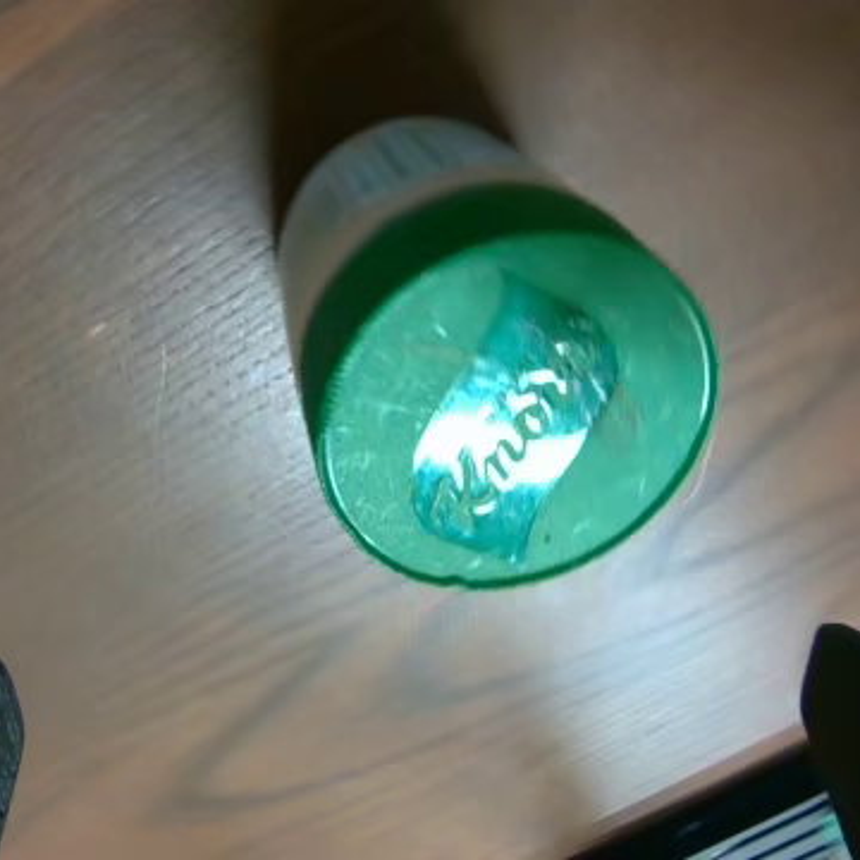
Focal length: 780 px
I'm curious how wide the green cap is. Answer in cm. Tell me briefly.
6.4 centimeters
